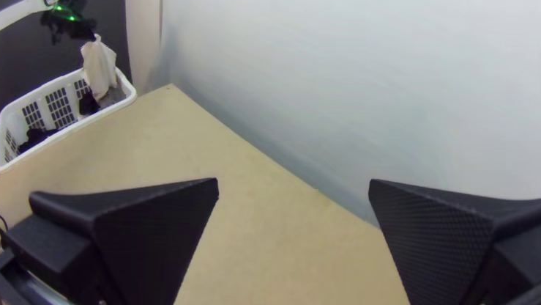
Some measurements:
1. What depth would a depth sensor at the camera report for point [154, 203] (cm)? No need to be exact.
Somewhere near 7 centimeters.
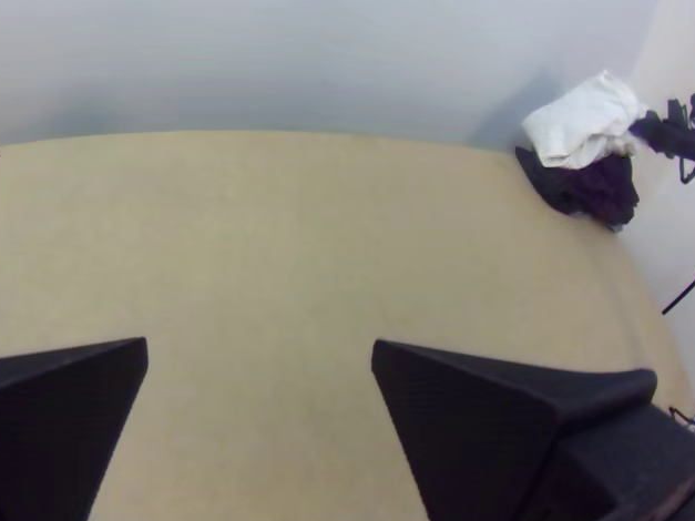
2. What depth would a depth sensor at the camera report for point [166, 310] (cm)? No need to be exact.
Somewhere near 32 centimeters.
